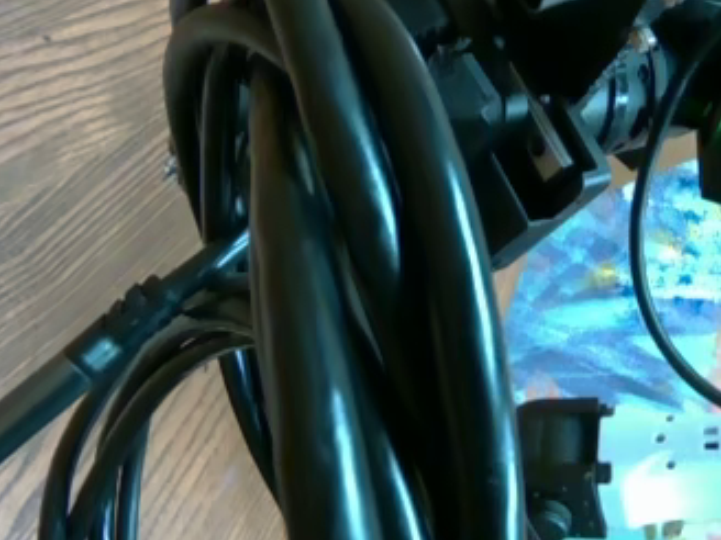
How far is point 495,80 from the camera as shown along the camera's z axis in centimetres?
19.1

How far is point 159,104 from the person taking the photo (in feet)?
1.565

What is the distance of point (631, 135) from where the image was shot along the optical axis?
0.244 metres

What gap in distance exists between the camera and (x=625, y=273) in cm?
98.7

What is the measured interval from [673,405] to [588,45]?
1.005 m

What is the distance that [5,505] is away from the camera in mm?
336

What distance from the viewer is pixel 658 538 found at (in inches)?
49.23

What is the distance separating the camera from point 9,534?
33.3 centimetres

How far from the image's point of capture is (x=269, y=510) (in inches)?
17.52

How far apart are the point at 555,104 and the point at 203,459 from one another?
304 millimetres

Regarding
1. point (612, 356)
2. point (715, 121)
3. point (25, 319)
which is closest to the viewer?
point (715, 121)

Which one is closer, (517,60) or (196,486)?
(517,60)

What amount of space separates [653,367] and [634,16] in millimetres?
980

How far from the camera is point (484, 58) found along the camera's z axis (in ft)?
0.630

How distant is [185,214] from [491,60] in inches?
12.16

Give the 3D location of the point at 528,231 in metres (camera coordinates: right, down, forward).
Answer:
(0.052, -0.012, 0.214)

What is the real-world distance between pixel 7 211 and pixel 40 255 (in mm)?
26

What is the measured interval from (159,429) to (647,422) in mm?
283

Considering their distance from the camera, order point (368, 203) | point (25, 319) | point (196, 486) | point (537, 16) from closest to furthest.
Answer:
point (368, 203), point (537, 16), point (25, 319), point (196, 486)

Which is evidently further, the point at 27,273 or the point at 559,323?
the point at 559,323

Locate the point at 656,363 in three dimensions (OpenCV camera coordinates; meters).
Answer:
(0.450, 0.142, 1.035)

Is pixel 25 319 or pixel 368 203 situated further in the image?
pixel 25 319

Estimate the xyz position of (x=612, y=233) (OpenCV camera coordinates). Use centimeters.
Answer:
(35.4, -5.1, 96.8)
